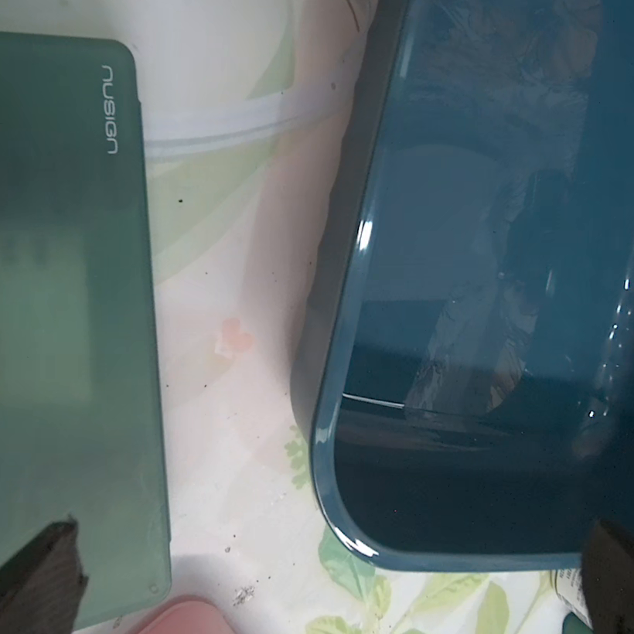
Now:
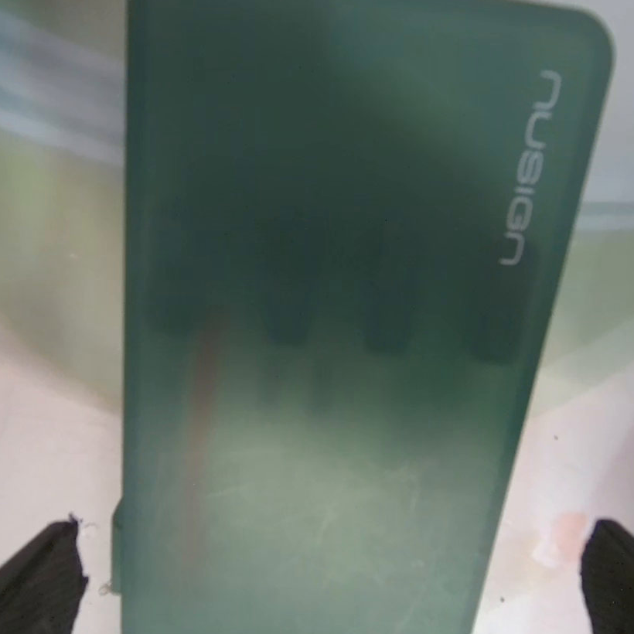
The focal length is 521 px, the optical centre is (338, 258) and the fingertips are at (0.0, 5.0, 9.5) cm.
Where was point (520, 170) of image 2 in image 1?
[105, 109]
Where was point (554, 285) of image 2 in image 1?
[142, 162]
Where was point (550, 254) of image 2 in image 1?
[134, 147]
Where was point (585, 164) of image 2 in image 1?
[139, 104]
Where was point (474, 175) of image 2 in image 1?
[83, 115]
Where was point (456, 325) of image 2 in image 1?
[100, 193]
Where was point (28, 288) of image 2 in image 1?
out of view
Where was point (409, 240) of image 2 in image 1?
[61, 148]
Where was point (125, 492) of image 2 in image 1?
out of view
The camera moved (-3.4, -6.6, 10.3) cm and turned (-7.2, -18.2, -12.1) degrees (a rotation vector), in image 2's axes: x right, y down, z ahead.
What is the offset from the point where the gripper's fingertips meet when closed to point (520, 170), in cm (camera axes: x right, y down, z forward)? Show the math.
Same point in image 1: (105, 109)
Lens distortion: small
Without the rotation = (105, 109) rotated by (7.2, 18.2, 12.1) degrees = (318, 22)
Parallax in x = 318 - 520 = -202 px
Pixels from centre = 318 - 338 = -20 px
Depth = (focal length * move right - pixels from centre * move ahead) / parallax = (521 * (-3.4) - (-20) * 10.3) / (-202) = (-1771.4 - (-206)) / (-202) = -1565.4 / (-202) = 7.7 cm
Right of the camera = (x - centre x) * depth / focal length = (520 - 338) * 7.7 / 521 = 2.7 cm
Down from the camera = (y - centre y) * depth / focal length = (170 - 258) * 7.7 / 521 = -1.3 cm
Offset = (right, down, depth) - fingertips = (2.7, -1.3, 7.7) - (0.0, 5.0, 9.5) = (2.7, -6.3, -1.8) cm
Between the fingers? no
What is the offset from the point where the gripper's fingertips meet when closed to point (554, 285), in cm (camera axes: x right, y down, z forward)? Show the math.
Same point in image 1: (142, 162)
Lens distortion: small
Without the rotation = (142, 162) rotated by (7.2, 18.2, 12.1) degrees = (342, 79)
Parallax in x = 342 - 554 = -212 px
Pixels from centre = 342 - 338 = 4 px
Depth = (focal length * move right - pixels from centre * move ahead) / parallax = (521 * (-3.4) - 4 * 10.3) / (-212) = (-1771.4 - 41.2) / (-212) = -1812.6 / (-212) = 8.5 cm
Right of the camera = (x - centre x) * depth / focal length = (554 - 338) * 8.5 / 521 = 3.5 cm
Down from the camera = (y - centre y) * depth / focal length = (285 - 258) * 8.5 / 521 = 0.4 cm
Offset = (right, down, depth) - fingertips = (3.5, 0.4, 8.5) - (0.0, 5.0, 9.5) = (3.5, -4.6, -1.0) cm
Between the fingers? no
